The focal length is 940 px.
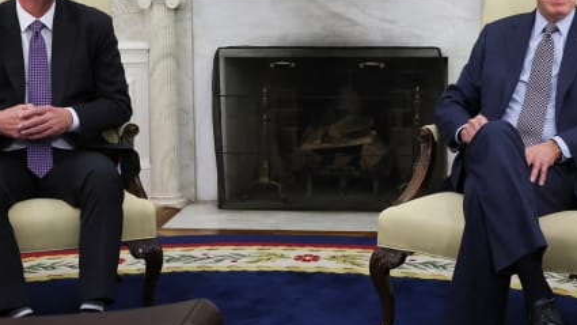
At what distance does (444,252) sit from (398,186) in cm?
251

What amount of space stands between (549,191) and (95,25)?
1.66 m

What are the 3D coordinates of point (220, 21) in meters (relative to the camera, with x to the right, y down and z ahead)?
(-0.39, -0.81, 5.34)

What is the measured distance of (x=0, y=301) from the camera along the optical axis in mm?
2900

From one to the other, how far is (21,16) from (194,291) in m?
1.24

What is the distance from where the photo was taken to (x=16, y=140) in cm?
319

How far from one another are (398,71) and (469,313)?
2.70 m

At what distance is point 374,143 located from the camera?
17.3ft

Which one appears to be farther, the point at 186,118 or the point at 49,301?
the point at 186,118

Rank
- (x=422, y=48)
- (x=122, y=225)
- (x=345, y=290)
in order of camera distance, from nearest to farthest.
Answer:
(x=122, y=225)
(x=345, y=290)
(x=422, y=48)

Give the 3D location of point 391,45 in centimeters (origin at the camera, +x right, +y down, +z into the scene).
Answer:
(58, -65, 521)

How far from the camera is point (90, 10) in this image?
3377 mm

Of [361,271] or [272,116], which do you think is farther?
[272,116]

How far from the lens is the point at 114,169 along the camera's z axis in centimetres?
313

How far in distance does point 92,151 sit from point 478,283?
139 centimetres

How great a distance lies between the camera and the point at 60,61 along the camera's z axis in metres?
3.25

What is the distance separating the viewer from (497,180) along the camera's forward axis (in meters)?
2.63

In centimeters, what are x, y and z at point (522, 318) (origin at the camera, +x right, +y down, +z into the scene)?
(83, 56, 331)

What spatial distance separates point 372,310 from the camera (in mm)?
3446

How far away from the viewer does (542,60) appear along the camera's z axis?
120 inches

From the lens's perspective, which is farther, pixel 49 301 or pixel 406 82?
pixel 406 82

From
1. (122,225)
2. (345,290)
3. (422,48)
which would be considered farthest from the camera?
(422,48)

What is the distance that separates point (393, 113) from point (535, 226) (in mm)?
2726
